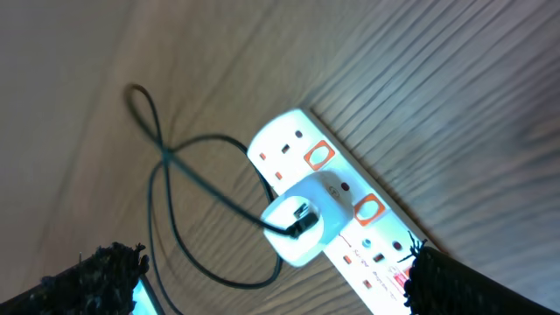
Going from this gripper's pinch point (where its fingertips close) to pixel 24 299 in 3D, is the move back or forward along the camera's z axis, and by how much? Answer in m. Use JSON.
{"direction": "back", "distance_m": 0.037}

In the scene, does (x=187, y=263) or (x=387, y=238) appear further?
(x=187, y=263)

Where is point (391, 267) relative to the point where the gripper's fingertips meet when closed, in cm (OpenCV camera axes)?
(8.2, 4.5, 10.8)

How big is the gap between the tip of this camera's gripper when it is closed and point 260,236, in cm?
20.9

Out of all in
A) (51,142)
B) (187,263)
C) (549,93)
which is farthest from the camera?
(51,142)

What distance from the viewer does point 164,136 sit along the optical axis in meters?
0.358

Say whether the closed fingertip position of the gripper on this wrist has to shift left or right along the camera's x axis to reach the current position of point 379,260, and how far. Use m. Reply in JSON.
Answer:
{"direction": "right", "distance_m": 0.075}

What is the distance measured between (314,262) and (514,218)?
0.157 m

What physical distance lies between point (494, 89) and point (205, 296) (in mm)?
368

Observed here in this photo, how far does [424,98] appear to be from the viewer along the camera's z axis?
0.199 meters

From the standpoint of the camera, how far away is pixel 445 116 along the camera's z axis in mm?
193

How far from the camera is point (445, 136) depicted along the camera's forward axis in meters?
0.195

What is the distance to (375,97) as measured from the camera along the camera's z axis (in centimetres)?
21.6

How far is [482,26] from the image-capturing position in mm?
176

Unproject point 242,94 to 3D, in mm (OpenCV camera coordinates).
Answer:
(-34, -61, 283)

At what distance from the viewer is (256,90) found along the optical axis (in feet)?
0.899

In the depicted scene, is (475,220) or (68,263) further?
(68,263)

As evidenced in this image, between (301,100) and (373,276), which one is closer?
(373,276)

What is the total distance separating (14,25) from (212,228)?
30.4cm

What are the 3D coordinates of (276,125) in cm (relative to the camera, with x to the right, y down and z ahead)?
(0.0, -2.5, 23.6)

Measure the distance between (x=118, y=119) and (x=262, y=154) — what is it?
276 millimetres

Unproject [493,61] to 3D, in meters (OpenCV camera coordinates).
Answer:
(0.135, -0.059, 0.176)

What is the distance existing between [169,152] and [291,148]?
0.639 feet

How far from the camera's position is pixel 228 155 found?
0.999ft

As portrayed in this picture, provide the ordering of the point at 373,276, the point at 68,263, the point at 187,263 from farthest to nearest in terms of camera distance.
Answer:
the point at 68,263 → the point at 187,263 → the point at 373,276

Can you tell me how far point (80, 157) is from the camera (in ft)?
1.607

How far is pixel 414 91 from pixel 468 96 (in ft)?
0.109
